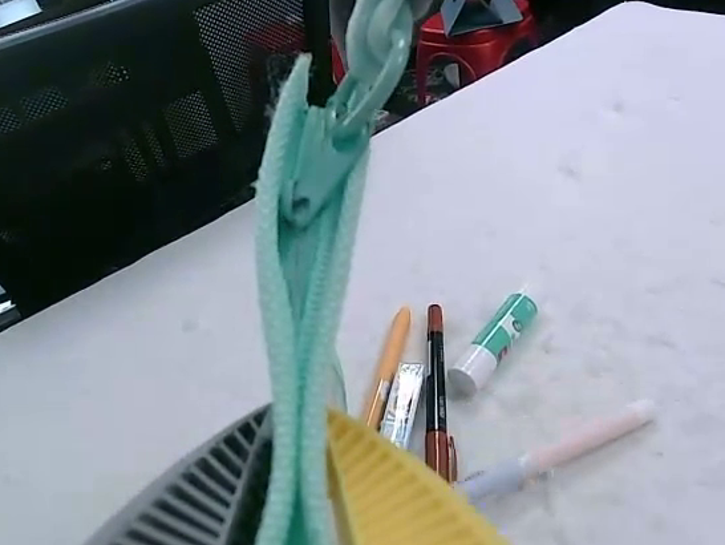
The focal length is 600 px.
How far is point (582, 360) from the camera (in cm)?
33.5
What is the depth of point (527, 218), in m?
0.442
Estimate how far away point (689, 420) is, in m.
0.294
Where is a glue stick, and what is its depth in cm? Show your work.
Pixel: (514, 317)
Edge pixels: (479, 332), (506, 353)
Size in pixels = sqrt((506 - 479)**2 + (353 - 332)**2) = 34 px
True size ~ 1.9 cm
Distance from the camera = focal length * true size / size in pixels = 600 * 1.9 / 34 = 33.5 cm
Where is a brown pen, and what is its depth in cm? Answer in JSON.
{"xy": [437, 445], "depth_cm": 30.8}
